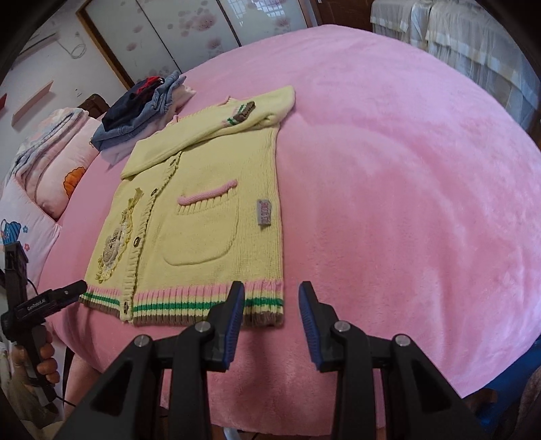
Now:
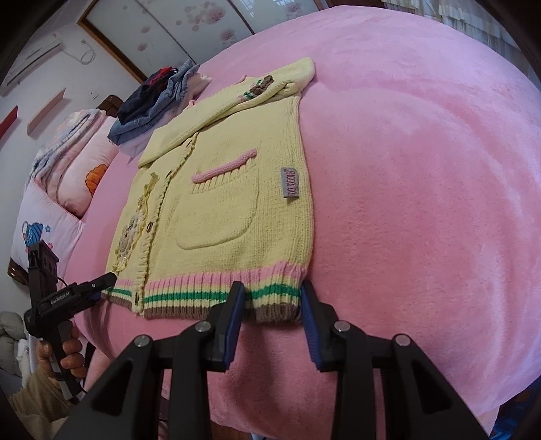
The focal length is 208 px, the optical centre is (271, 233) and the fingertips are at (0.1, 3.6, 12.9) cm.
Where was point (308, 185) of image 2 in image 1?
[279, 214]
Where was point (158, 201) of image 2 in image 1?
[145, 218]
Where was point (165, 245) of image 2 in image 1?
[152, 260]
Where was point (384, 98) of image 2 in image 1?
[354, 137]
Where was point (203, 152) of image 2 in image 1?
[187, 174]
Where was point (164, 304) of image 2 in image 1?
[154, 313]
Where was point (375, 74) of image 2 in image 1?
[350, 111]
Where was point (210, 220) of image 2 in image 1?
[195, 241]
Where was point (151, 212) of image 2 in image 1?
[137, 227]
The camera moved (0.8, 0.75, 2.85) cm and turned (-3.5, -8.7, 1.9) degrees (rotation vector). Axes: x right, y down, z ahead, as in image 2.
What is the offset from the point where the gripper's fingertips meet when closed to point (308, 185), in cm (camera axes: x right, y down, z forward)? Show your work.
Same point in image 1: (279, 214)
Lens distortion: too large to triangulate
Estimated depth ~ 13.1 cm
Right of the camera = (x - centre x) * depth / focal length = (308 - 271) * 13.1 / 208 = 2.3 cm
Down from the camera = (y - centre y) * depth / focal length = (185 - 233) * 13.1 / 208 = -3.0 cm
Offset = (right, down, depth) - fingertips = (2.3, -3.0, 13.1) - (0.1, 3.6, 12.9) = (2.2, -6.6, 0.2) cm
Between the fingers? no
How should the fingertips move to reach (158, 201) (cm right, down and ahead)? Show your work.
Same point in image 1: (145, 218)
Lens distortion: too large to triangulate
Estimated depth ~ 20.8 cm
Right of the camera ~ -12.7 cm
Down from the camera ~ -3.6 cm
Offset = (right, down, depth) - fingertips = (-12.7, -3.6, 20.8) - (0.1, 3.6, 12.9) = (-12.8, -7.2, 7.9) cm
Between the fingers? no
